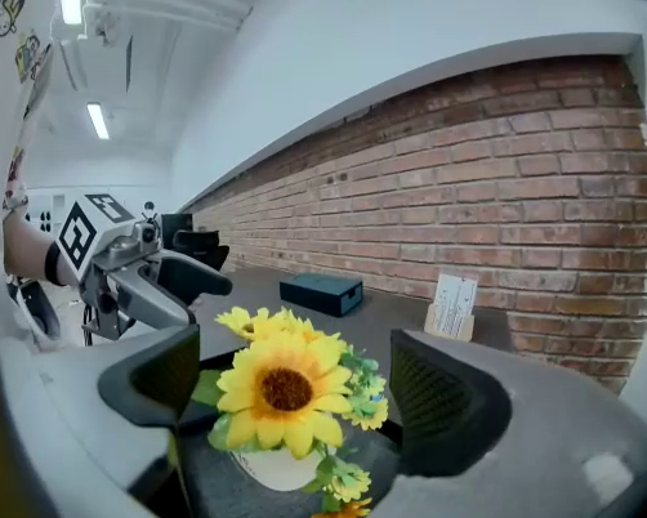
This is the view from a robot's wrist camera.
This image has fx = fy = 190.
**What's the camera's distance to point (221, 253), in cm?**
Roughly 135.2 cm.

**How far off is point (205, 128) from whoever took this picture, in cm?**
The depth is 140.9 cm.

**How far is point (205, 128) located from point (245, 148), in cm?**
Roughly 100.8 cm in a straight line.

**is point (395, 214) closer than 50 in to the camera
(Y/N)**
Y

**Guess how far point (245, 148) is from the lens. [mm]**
Somewhere near 966 mm.

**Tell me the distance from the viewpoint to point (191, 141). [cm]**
177.6 cm or so.

